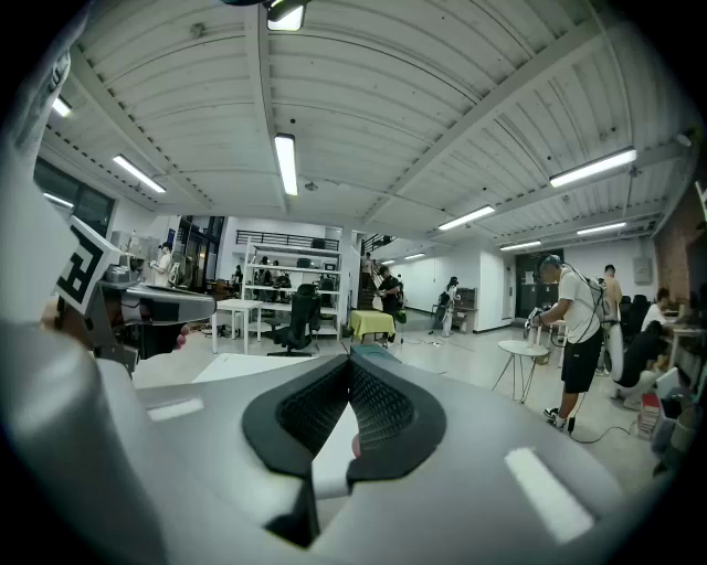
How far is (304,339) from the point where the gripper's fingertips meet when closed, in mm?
2123

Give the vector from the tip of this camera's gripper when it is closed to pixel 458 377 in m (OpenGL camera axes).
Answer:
(1.486, -1.359, -1.781)

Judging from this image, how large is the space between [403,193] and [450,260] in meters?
3.305

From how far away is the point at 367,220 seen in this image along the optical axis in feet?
12.478

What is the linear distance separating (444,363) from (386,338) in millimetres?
1357

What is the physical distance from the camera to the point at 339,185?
2306mm

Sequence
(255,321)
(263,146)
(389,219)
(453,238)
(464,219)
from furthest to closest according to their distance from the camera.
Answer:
1. (453,238)
2. (389,219)
3. (255,321)
4. (464,219)
5. (263,146)

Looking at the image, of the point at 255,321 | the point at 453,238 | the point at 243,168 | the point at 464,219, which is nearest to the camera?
the point at 243,168

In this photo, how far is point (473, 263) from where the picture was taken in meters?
4.278

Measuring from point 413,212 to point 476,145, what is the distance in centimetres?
208.7

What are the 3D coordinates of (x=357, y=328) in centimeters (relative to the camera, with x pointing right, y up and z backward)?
(8.0, -90.8, -286.5)

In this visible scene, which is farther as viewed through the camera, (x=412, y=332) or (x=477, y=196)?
(x=412, y=332)

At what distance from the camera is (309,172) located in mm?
2367

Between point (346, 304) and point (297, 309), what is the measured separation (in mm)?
1826

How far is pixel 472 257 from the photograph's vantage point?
431.3 centimetres

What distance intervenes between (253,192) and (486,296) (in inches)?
255.80

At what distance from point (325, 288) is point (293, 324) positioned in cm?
157.0

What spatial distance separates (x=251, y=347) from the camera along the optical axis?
8.019 feet

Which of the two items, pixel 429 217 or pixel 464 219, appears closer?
pixel 464 219

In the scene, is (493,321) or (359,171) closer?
(359,171)

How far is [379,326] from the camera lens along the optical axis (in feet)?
9.511

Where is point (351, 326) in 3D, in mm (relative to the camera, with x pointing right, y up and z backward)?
(-20, -993, -3281)

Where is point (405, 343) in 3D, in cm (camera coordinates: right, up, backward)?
(113.2, -142.9, -332.9)

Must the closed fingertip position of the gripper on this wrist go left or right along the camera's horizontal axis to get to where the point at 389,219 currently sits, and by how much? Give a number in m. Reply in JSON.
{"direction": "right", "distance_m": 0.915}

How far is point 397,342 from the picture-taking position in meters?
3.364

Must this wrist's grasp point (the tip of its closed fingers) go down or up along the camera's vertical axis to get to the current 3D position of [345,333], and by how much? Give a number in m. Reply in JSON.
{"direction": "down", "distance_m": 1.214}

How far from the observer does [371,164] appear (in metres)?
2.148
